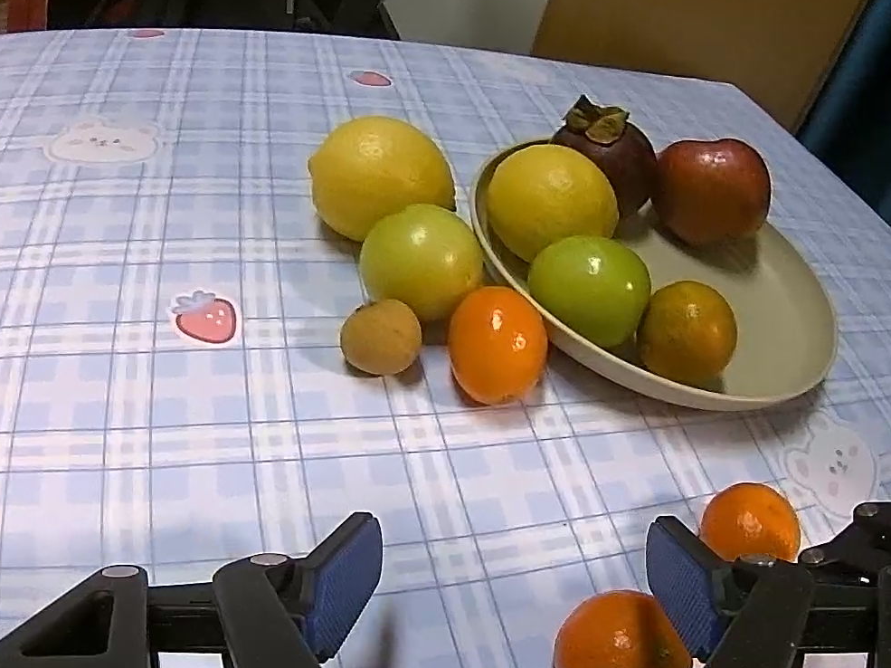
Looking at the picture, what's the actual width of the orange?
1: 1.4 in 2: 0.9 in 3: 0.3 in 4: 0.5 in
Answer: 1
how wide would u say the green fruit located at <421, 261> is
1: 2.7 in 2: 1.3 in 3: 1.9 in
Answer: 3
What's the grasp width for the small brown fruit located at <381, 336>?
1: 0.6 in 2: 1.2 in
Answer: 2
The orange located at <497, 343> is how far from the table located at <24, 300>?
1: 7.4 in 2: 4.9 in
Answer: 1
